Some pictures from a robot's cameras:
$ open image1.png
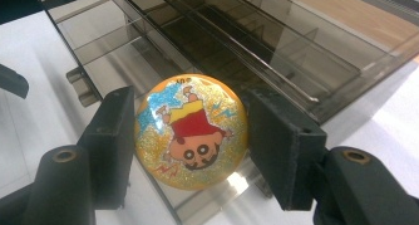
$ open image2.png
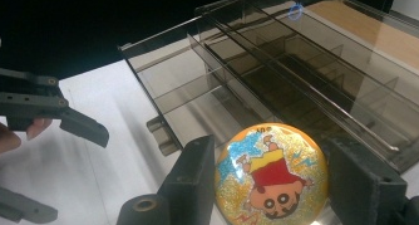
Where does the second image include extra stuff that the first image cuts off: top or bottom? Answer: top
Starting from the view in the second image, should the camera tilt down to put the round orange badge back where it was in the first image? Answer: yes
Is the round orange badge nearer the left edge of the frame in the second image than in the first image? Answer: no
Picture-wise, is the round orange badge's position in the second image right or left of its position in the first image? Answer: right
